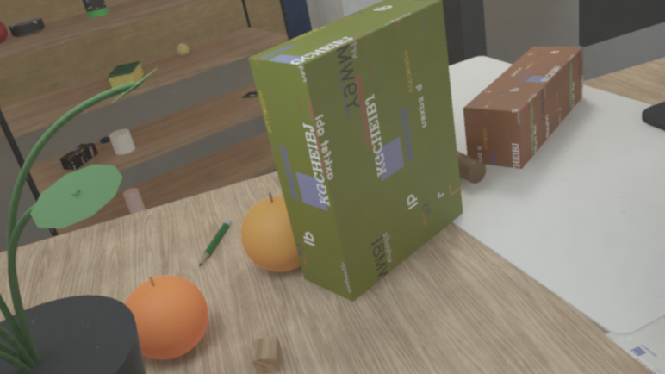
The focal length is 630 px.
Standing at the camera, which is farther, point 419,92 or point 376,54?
point 419,92

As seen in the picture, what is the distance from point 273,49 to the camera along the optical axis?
50.7cm

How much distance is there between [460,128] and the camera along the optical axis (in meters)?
0.84

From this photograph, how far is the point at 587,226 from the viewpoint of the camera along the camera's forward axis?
0.59 m

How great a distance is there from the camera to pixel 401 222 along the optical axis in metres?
0.58

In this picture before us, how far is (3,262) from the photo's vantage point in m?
0.75

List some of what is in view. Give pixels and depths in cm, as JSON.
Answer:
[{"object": "block", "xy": [267, 355], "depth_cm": 49.2}, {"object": "pencil", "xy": [215, 240], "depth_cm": 68.3}, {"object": "box", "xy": [363, 140], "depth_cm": 51.8}]

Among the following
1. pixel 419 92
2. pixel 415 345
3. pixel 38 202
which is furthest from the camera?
pixel 419 92

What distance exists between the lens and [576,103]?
2.747 ft

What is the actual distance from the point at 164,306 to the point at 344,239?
0.16 metres

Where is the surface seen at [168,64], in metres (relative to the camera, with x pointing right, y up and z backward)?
(-0.489, 0.366, -1.880)

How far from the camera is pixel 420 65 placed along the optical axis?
0.55m

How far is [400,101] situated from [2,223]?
2393mm

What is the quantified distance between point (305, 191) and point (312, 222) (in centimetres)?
3.1

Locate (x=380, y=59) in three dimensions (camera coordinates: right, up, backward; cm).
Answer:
(3.9, 10.3, -51.2)

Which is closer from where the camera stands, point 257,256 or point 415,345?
point 415,345

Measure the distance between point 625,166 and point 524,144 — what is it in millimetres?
107

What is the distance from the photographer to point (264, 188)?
0.79 meters
